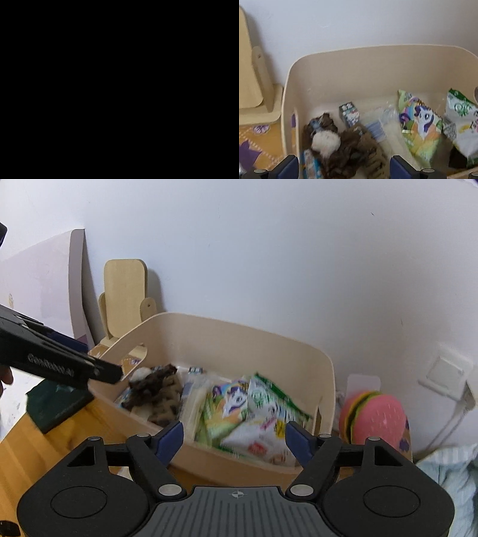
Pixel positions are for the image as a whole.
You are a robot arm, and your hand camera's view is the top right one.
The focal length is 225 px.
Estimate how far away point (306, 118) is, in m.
0.362
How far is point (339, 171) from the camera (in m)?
0.272
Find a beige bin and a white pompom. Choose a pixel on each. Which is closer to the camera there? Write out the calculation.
Beige bin: pixel (405, 54), depth ~ 33.2 cm
White pompom: pixel (334, 147), depth ~ 27.9 cm
Depths: 27.9 < 33.2
Answer: white pompom
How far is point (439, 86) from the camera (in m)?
0.373
